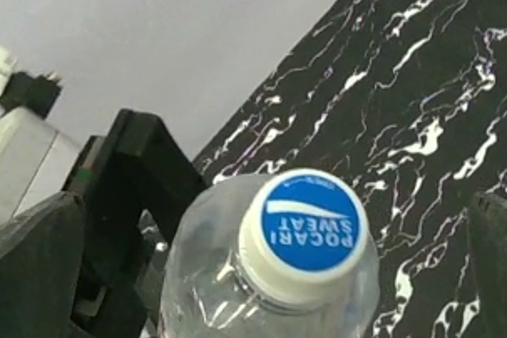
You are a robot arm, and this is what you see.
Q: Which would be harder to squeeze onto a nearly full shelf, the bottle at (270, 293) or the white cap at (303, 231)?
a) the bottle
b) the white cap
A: a)
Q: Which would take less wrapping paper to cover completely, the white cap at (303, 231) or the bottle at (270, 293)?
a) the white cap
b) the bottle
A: a)
